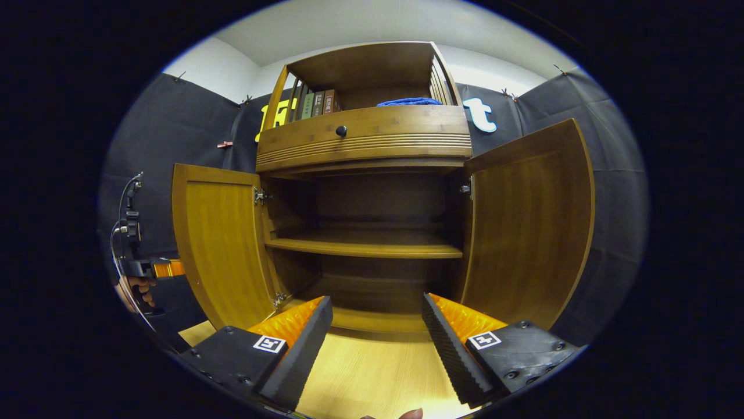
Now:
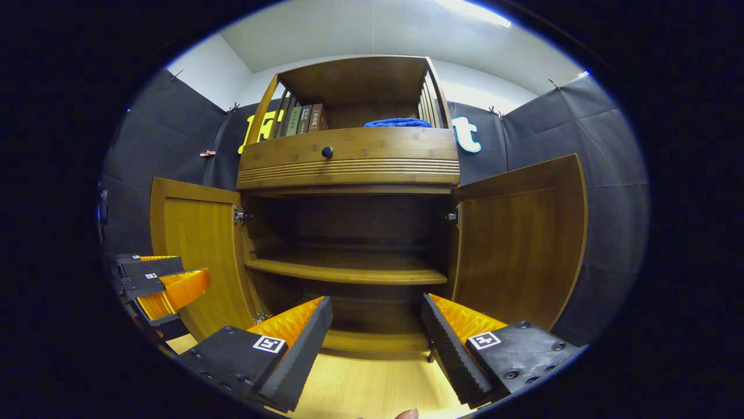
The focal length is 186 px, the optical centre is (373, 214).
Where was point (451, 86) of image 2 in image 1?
[462, 70]
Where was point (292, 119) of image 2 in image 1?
[305, 105]
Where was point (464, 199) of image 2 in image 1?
[476, 170]
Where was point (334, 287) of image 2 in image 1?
[351, 266]
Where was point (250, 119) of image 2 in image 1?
[264, 109]
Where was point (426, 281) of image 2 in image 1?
[442, 255]
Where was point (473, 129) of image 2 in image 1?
[487, 110]
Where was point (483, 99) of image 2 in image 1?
[496, 82]
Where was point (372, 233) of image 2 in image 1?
[390, 211]
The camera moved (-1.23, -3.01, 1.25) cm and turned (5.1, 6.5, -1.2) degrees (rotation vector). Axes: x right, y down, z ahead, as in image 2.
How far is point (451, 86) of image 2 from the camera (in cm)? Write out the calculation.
In image 1: (462, 70)
Lens distortion: too large to triangulate
Depth ≈ 102.8 cm
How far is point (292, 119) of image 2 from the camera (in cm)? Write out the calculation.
In image 1: (305, 105)
Lens distortion: too large to triangulate
Depth ≈ 63.8 cm
